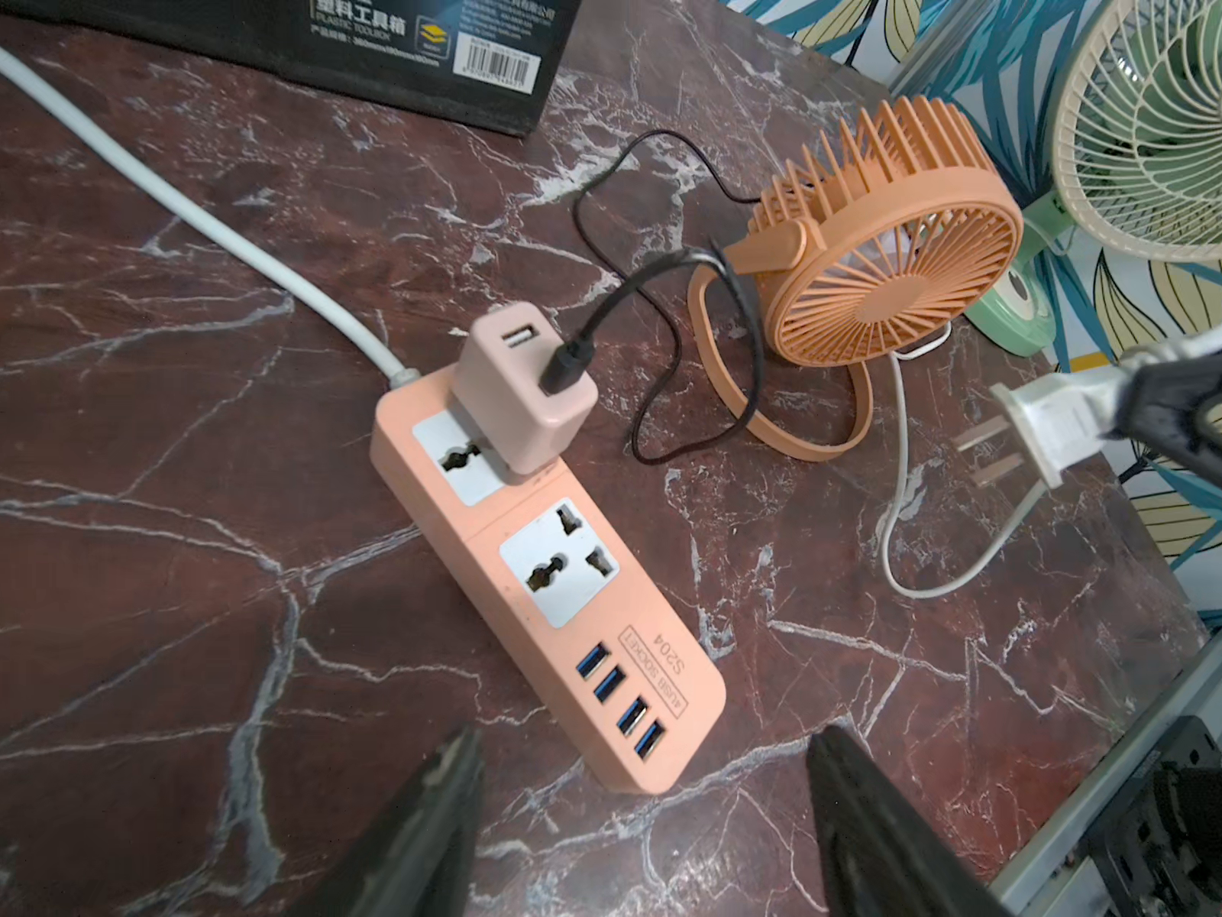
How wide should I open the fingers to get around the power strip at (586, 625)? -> 5.5 cm.
